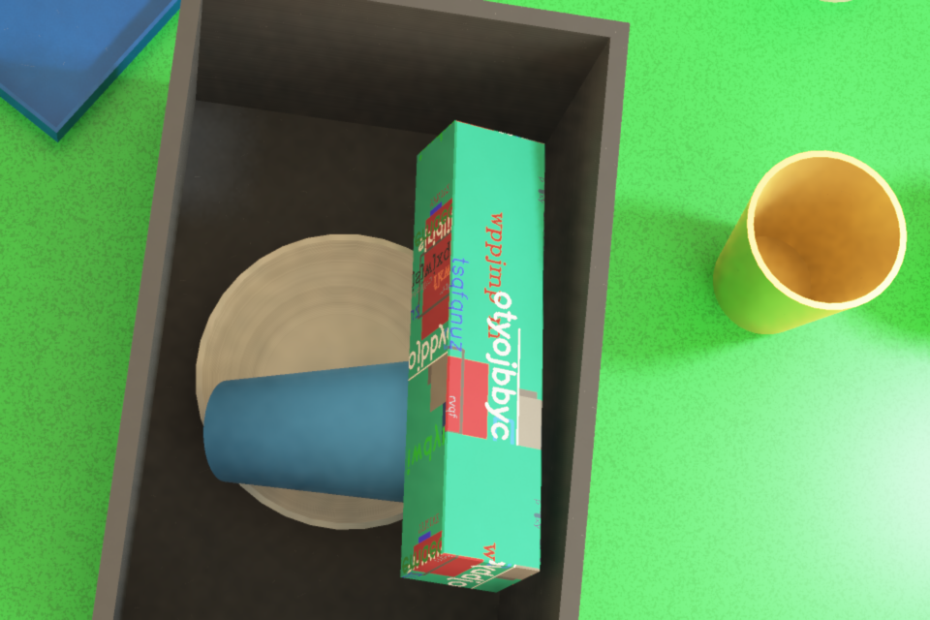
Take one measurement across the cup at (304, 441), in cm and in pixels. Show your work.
True span ≈ 5.5 cm
Edges: (302, 490), (307, 372)
Span in the image = sqrt((307 - 302)^2 + (490 - 372)^2) = 118 px
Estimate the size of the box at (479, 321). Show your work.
True span ≈ 20.6 cm
Edges: (469, 587), (487, 129)
Span in the image = sqrt((487 - 469)^2 + (587 - 129)^2) = 458 px
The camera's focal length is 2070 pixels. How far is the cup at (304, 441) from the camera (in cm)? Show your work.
Distance from the camera = focal length * true span / span in the image = 2070 * 5.5 / 118 = 96.5 cm
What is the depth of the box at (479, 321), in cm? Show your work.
Distance from the camera = focal length * true span / span in the image = 2070 * 20.6 / 458 = 93.1 cm
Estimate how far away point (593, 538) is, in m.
1.052
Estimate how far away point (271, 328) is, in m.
1.042
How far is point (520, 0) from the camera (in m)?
1.115
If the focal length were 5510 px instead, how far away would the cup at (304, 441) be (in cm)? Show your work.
Distance from the camera = focal length * true span / span in the image = 5510 * 5.5 / 118 = 256.8 cm
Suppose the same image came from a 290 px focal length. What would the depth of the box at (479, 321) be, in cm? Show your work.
Distance from the camera = focal length * true span / span in the image = 290 * 20.6 / 458 = 13.0 cm
